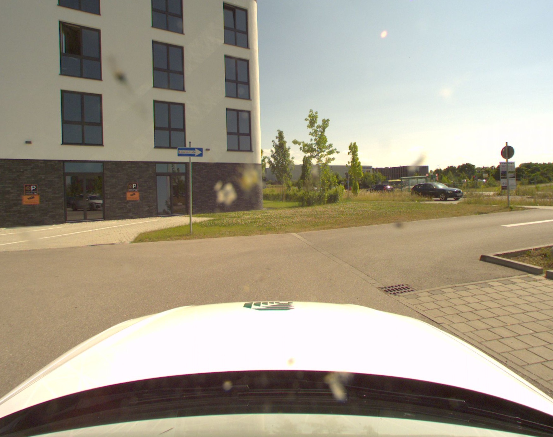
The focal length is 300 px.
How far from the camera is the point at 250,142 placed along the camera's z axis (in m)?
18.3

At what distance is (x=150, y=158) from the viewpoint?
49.8 ft

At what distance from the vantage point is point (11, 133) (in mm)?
12158

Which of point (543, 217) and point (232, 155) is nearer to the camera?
point (543, 217)

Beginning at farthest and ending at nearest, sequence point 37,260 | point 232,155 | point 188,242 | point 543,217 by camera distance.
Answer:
point 232,155 → point 543,217 → point 188,242 → point 37,260

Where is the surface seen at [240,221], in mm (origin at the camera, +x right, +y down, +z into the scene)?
(-1475, 91, 12169)

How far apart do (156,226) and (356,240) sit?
7.82 meters

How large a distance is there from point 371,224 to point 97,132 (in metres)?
13.3

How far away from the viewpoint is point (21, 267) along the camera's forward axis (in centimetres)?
588

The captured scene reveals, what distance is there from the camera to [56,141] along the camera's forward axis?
13030 mm

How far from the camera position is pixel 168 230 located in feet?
34.0

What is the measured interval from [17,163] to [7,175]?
22.6 inches

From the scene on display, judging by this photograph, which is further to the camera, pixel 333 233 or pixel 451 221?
pixel 451 221

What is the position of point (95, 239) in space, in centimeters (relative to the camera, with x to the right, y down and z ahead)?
(-548, 62, 897)

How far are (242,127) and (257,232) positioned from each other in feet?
34.3

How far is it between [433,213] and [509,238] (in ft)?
17.0

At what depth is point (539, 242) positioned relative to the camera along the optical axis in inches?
280

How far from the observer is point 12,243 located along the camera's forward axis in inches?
341

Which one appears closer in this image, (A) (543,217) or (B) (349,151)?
(A) (543,217)

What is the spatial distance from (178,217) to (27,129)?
757 cm

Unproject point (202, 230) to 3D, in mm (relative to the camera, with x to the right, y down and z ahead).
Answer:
(-2620, 392, 10481)

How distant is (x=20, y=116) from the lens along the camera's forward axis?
12248 millimetres

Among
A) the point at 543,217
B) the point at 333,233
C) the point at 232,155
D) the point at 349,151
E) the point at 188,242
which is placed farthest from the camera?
the point at 349,151
